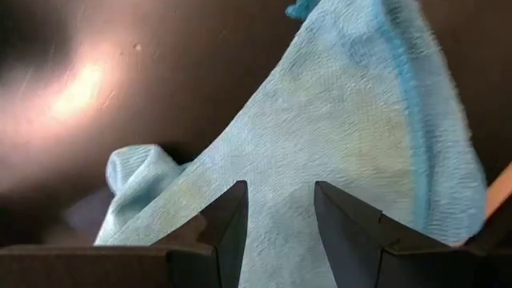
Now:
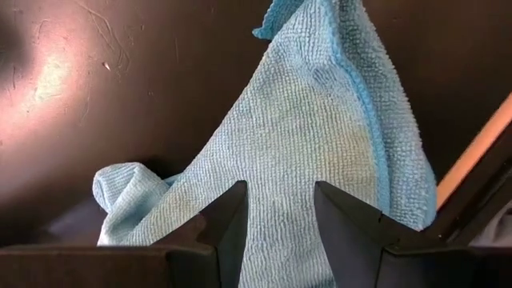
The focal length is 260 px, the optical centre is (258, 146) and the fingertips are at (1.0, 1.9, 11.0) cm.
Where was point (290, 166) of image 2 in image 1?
[315, 153]
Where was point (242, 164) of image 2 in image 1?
[261, 149]
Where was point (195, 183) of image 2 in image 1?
[210, 168]
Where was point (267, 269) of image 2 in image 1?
[279, 268]
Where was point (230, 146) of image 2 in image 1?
[250, 130]
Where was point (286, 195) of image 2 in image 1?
[307, 185]
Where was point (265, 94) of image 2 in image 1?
[293, 76]
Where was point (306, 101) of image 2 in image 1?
[337, 84]
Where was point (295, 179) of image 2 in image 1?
[319, 168]
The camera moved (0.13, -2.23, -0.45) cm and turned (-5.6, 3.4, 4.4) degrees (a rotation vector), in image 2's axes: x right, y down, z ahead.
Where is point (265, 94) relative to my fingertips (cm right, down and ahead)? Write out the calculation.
Match in image 1: (293, 76)
Lens distortion: small
Without the rotation = (293, 76) rotated by (5.6, -3.4, -4.4) degrees = (272, 46)
Disparity in y = 46 - 94 = -48 px
Pixels from centre = 46 - 146 = -100 px
Depth = (focal length · move down - pixels from centre · move ahead) / disparity = (260 · (-2.23) - (-100) · (-0.45)) / (-48) = (-579.8 - 45) / (-48) = -624.8 / (-48) = 13.0 cm
Right of the camera = (x - centre x) · depth / focal length = (265 - 258) · 13.0 / 260 = 0.3 cm
Down from the camera = (y - centre y) · depth / focal length = (94 - 146) · 13.0 / 260 = -2.6 cm
Offset = (right, down, depth) - fingertips = (0.3, -2.6, 13.0) - (1.0, 1.9, 11.0) = (-0.7, -4.5, 2.0) cm
Is that point where the fingertips would close? no
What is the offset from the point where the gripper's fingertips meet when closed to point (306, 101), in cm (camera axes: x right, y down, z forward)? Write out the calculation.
Match in image 1: (337, 84)
Lens distortion: small
Without the rotation = (337, 84) rotated by (5.6, -3.4, -4.4) degrees = (316, 52)
Disparity in y = 52 - 101 = -49 px
Pixels from centre = 52 - 146 = -94 px
Depth = (focal length · move down - pixels from centre · move ahead) / disparity = (260 · (-2.23) - (-94) · (-0.45)) / (-49) = (-579.8 - 42.3) / (-49) = -622.1 / (-49) = 12.7 cm
Right of the camera = (x - centre x) · depth / focal length = (306 - 258) · 12.7 / 260 = 2.3 cm
Down from the camera = (y - centre y) · depth / focal length = (101 - 146) · 12.7 / 260 = -2.2 cm
Offset = (right, down, depth) - fingertips = (2.3, -2.2, 12.7) - (1.0, 1.9, 11.0) = (1.3, -4.1, 1.7) cm
Is that point where the fingertips would close? no
